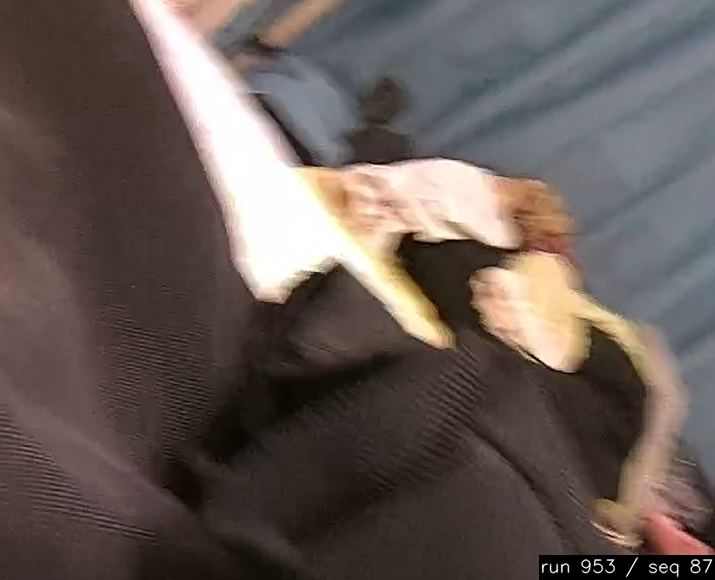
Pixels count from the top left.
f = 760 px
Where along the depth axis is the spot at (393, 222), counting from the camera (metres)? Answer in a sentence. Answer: The camera is 1.04 metres from the spot at (393, 222).
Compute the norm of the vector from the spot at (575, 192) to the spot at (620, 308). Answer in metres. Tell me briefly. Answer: About 0.27 metres apart.
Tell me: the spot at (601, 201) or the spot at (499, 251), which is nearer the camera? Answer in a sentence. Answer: The closer one is the spot at (499, 251).
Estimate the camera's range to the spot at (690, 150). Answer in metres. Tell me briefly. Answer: 1.37 metres, roughly.
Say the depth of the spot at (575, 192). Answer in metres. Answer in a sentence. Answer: That's 1.43 metres.
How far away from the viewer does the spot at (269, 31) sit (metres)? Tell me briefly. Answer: Looks like 1.04 metres.
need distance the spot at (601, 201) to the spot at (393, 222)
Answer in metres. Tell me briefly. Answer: Roughly 0.59 metres.
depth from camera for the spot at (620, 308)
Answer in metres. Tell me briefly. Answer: Maybe 1.51 metres.
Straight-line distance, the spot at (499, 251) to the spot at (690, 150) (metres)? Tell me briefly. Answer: Just about 0.54 metres.
